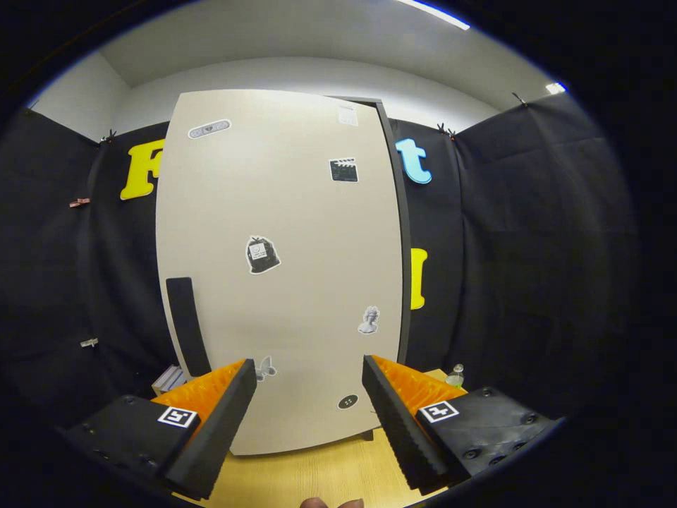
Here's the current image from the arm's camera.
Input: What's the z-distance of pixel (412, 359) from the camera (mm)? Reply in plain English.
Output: In this image, the depth of pixel (412, 359) is roughly 938 mm.
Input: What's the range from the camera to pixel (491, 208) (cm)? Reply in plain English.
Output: Measured from the camera, pixel (491, 208) is 82.6 cm away.
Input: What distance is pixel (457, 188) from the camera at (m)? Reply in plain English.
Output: The range from the camera to pixel (457, 188) is 0.968 m.
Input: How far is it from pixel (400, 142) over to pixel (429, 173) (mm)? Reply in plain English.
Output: The vector from pixel (400, 142) to pixel (429, 173) has a length of 209 mm.
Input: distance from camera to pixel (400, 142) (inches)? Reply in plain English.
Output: The z-distance from the camera to pixel (400, 142) is 36.1 in.
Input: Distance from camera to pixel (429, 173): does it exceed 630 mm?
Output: Yes
